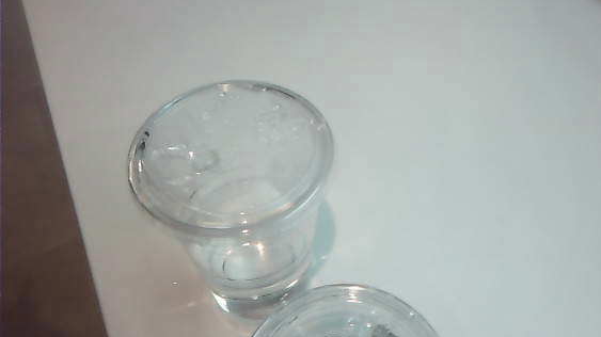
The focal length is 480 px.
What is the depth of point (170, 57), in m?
0.491
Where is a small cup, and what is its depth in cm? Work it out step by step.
Pixel: (231, 160)
Endpoints: (177, 236), (325, 120)
Size in pixels = √((325 − 177)² + (236 − 120)²) = 188 px
Physical size ≈ 8.8 cm
Distance from the camera = focal length × physical size / size in pixels = 480 × 8.8 / 188 = 22.5 cm
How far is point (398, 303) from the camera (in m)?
0.222
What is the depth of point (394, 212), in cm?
38.3
